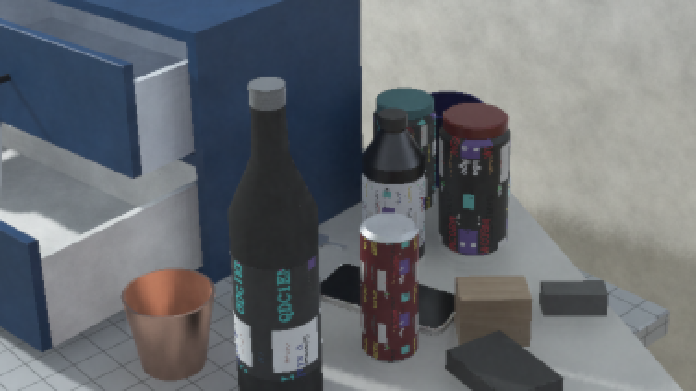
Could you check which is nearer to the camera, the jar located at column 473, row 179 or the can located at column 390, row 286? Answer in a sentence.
Between the jar located at column 473, row 179 and the can located at column 390, row 286, the one closer to the camera is the can.
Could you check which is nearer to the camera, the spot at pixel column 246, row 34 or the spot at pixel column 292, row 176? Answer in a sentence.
Between the spot at pixel column 246, row 34 and the spot at pixel column 292, row 176, the one closer to the camera is the spot at pixel column 292, row 176.
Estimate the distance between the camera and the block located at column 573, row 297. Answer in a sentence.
The distance from the camera to the block located at column 573, row 297 is 1.21 m.
